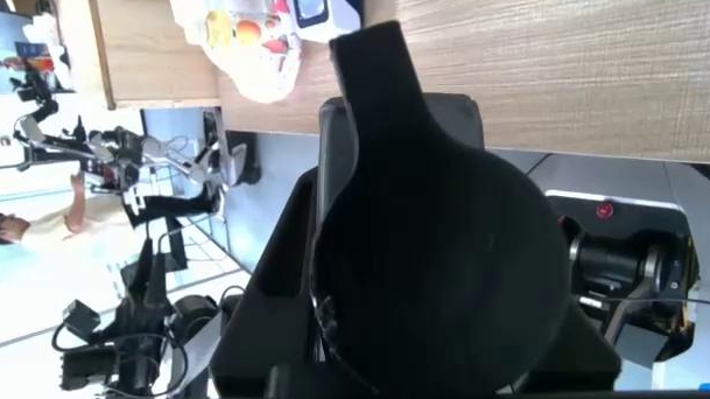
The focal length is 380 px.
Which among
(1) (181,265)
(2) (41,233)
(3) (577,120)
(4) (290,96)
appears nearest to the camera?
(3) (577,120)

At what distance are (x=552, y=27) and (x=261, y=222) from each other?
8.587 feet

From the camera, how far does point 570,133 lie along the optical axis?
1.148ft

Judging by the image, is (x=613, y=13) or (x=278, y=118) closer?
(x=613, y=13)

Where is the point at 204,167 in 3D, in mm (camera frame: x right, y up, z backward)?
(-1049, 225, -2637)

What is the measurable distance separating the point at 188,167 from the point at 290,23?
2.107 m

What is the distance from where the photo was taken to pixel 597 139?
0.333m

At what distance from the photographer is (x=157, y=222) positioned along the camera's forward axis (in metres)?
3.168

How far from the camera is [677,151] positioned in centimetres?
29.2

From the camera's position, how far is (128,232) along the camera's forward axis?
10.124 ft

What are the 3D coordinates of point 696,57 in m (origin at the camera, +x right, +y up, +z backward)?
(0.246, 0.102, -0.274)

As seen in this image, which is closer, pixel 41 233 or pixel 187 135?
pixel 41 233

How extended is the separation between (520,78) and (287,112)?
489 millimetres

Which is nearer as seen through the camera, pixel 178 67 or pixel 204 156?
pixel 178 67

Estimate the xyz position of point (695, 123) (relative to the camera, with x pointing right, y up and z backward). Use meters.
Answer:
(0.252, 0.057, -0.281)

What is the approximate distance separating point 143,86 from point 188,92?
10.8 cm

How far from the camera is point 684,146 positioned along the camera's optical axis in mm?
289

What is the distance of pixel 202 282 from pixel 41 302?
4.082ft

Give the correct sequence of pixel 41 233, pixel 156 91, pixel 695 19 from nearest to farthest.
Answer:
pixel 695 19 < pixel 156 91 < pixel 41 233

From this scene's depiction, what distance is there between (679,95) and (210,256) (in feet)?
12.070

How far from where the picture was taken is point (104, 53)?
88.7 centimetres

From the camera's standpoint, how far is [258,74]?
2.190 ft

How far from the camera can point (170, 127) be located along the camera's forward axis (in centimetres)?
360.8
